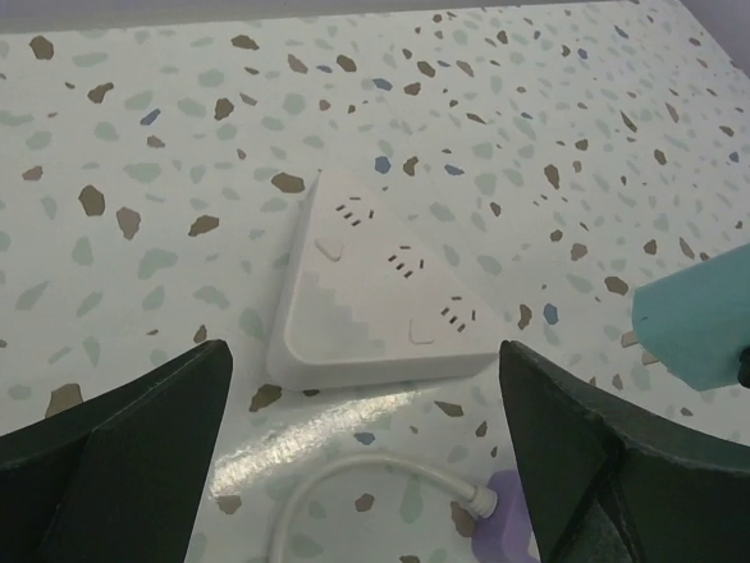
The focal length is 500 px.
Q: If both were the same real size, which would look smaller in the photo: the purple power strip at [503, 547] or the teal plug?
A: the purple power strip
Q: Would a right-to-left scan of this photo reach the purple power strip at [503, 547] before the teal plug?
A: no
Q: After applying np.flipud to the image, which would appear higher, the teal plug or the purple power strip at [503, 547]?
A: the purple power strip
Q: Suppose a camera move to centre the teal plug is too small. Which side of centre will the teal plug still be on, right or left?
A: right
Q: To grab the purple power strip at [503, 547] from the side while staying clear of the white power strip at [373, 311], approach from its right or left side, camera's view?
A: right
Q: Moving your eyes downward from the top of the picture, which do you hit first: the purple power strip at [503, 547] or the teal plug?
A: the teal plug
